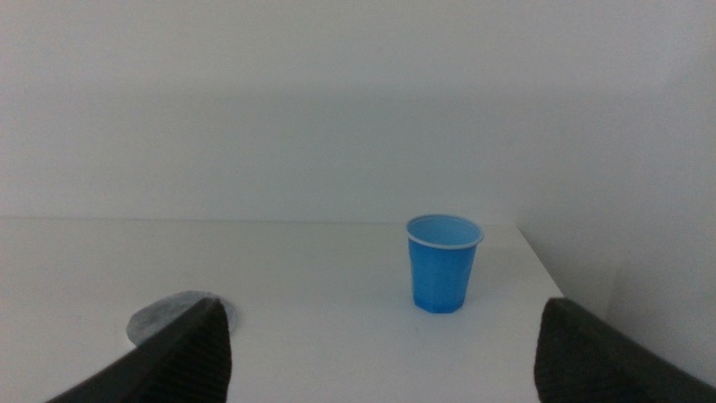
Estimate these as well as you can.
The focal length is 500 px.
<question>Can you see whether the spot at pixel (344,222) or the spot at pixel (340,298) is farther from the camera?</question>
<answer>spot at pixel (344,222)</answer>
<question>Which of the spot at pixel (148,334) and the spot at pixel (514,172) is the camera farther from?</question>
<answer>spot at pixel (514,172)</answer>
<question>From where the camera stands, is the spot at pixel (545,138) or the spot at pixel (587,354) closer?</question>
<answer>spot at pixel (587,354)</answer>
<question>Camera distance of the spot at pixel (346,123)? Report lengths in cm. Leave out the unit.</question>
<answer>61.6</answer>
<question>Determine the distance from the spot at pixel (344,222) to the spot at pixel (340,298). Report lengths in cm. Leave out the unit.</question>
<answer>18.5</answer>
